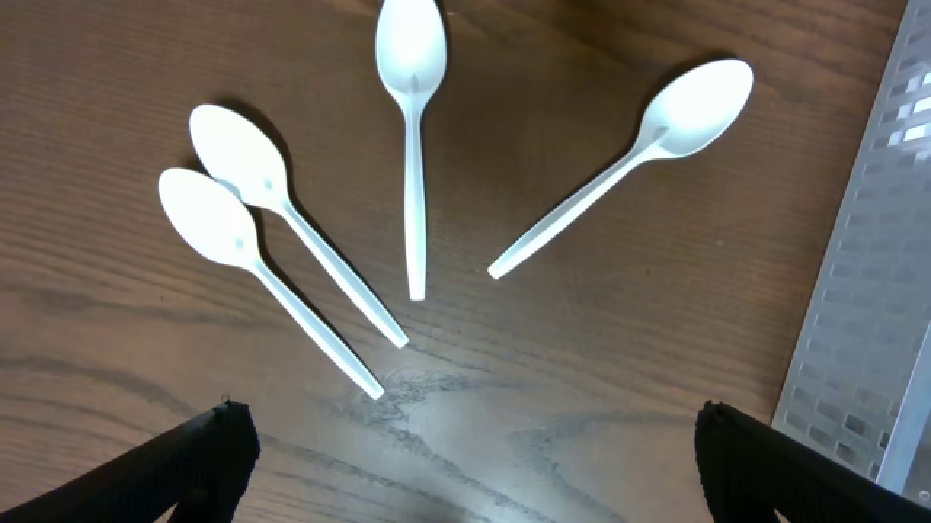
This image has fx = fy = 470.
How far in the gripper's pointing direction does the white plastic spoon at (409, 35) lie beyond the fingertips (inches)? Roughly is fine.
Roughly 8in
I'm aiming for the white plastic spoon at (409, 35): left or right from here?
Left
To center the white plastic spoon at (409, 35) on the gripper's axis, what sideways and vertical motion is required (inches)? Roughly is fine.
Left: 1in, up: 3in
